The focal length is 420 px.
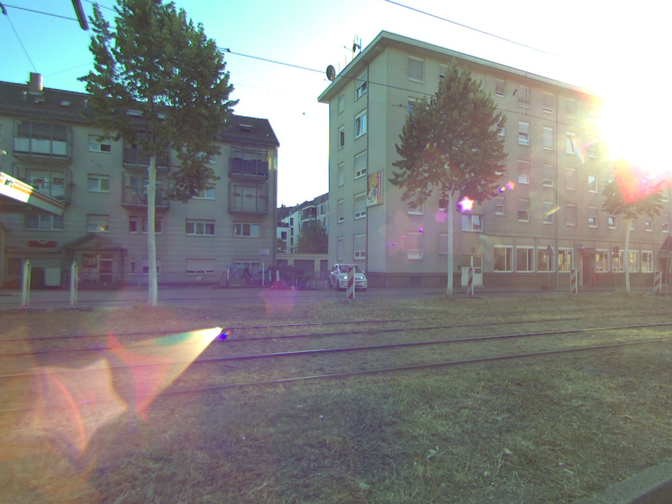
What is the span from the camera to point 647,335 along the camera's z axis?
819 centimetres

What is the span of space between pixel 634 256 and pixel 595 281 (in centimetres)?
575

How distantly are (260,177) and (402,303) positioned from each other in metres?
26.8

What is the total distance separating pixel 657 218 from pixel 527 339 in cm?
3860

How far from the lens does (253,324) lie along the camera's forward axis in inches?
371

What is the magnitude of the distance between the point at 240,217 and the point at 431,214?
58.0ft

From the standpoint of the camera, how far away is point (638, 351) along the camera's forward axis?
20.7ft

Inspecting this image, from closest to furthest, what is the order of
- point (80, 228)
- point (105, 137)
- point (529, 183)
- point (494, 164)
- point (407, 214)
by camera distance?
point (105, 137) < point (494, 164) < point (407, 214) < point (529, 183) < point (80, 228)

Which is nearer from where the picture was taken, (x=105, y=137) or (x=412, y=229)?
(x=105, y=137)

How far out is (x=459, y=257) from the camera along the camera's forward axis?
27.3 metres

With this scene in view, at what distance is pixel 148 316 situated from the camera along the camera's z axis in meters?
9.94

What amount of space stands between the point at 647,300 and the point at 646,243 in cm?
2512

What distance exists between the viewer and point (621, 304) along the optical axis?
1462 centimetres

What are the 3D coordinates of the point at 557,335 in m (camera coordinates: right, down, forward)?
(4.51, 1.63, 8.22)

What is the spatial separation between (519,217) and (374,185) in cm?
1157

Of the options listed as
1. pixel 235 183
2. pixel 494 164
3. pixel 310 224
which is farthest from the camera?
pixel 310 224

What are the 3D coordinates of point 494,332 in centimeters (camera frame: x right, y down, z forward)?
(321, 157, 826)

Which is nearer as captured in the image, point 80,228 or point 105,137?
point 105,137

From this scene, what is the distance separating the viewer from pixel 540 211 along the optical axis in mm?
30997

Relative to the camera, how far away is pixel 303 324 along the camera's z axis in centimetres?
953

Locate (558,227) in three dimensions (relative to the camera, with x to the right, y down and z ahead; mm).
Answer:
(17078, -1798, 31068)

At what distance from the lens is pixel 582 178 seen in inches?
1271

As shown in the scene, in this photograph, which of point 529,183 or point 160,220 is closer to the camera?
point 529,183
